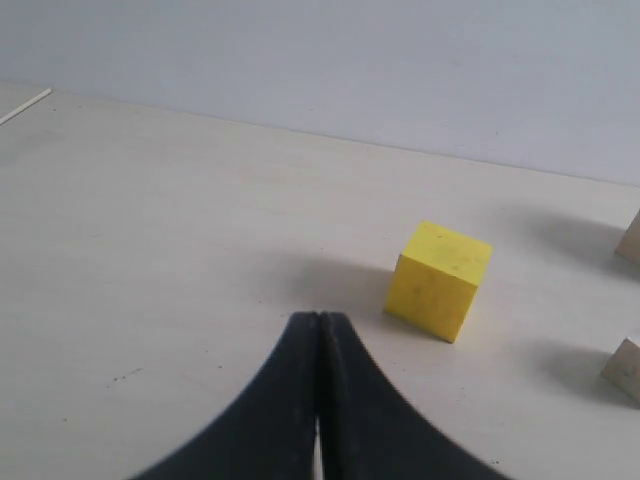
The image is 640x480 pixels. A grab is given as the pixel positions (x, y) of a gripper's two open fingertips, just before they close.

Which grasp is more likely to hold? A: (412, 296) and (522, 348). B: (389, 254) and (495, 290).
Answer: B

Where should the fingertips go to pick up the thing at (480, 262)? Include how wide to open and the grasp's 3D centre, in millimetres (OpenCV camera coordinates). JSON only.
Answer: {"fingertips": [[390, 259], [488, 301]], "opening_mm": 82, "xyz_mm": [96, 50, 397]}

